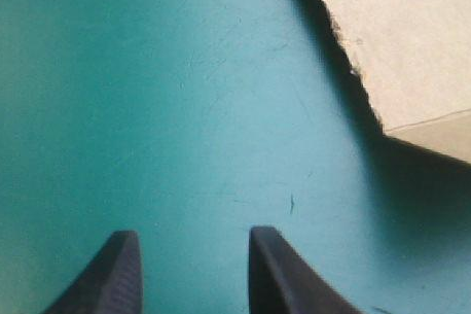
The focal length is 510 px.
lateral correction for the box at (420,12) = right
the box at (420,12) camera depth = 233 mm
